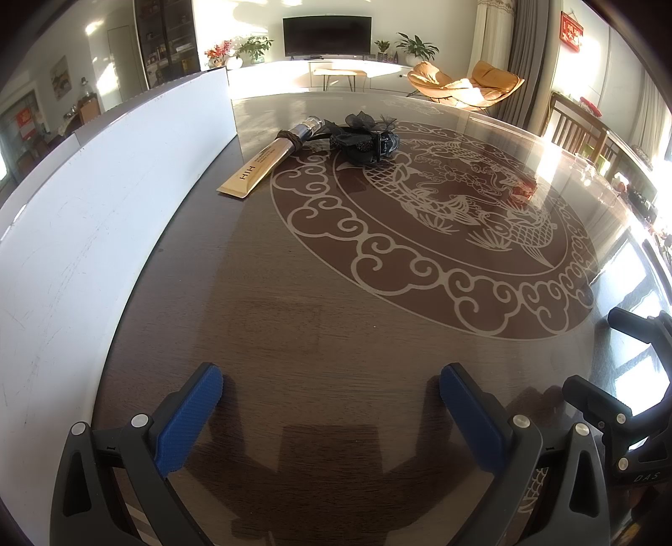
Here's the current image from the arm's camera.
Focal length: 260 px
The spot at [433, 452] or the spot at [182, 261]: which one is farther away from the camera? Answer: spot at [182, 261]
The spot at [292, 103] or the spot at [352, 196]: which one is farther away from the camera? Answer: spot at [292, 103]
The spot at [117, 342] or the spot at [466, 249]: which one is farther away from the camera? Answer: spot at [466, 249]
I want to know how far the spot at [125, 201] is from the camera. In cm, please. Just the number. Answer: 13.0
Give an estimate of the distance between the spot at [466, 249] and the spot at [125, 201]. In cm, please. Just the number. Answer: 24.4
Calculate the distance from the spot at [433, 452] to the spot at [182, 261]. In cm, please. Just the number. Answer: 18.8
